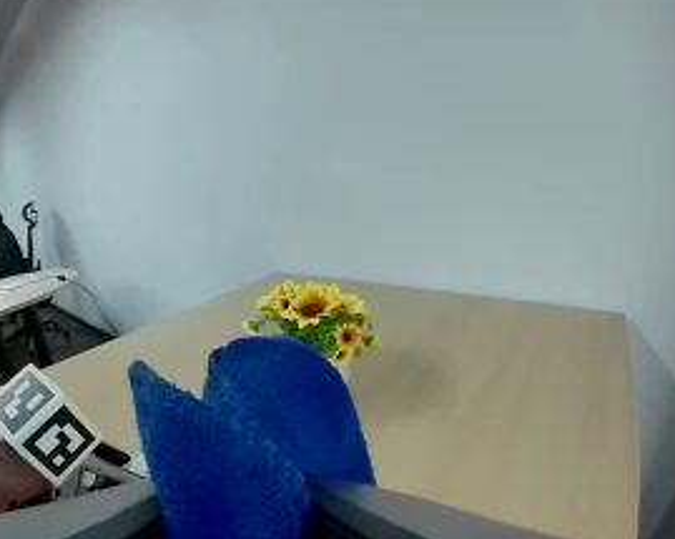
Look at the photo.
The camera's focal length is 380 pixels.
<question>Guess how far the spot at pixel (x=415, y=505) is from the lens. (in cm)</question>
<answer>8.4 centimetres</answer>
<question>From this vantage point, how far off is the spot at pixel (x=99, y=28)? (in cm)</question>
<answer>143.4 centimetres</answer>
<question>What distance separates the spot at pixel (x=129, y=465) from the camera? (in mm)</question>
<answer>378 millimetres</answer>
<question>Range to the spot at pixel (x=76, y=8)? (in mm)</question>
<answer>1485 millimetres</answer>
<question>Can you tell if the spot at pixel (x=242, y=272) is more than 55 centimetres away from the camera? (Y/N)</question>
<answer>Y</answer>
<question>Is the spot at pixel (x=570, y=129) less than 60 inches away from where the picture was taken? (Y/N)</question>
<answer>Y</answer>
